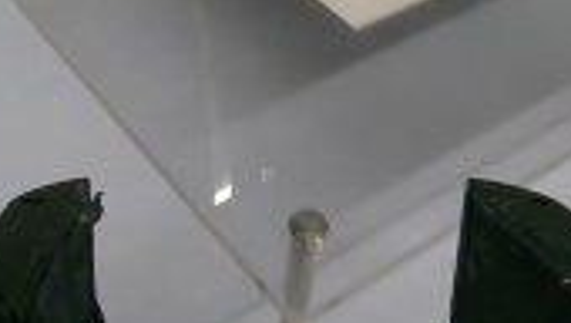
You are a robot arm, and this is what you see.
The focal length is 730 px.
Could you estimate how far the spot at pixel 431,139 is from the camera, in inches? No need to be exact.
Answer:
10 in.
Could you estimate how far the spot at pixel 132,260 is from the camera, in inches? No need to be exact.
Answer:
8 in.
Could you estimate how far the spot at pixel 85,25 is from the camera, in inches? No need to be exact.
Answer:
10 in.
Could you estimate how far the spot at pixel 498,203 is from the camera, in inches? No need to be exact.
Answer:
4 in.
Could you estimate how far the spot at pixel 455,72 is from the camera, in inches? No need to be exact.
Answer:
11 in.
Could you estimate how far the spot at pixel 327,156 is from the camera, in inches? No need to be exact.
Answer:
9 in.
